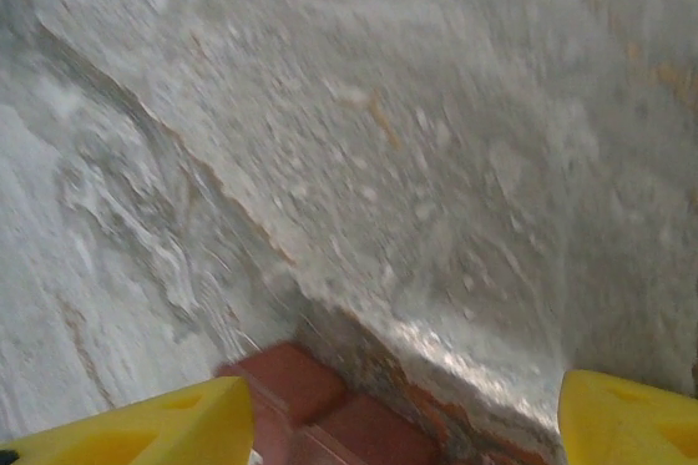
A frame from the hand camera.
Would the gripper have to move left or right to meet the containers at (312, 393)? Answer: left
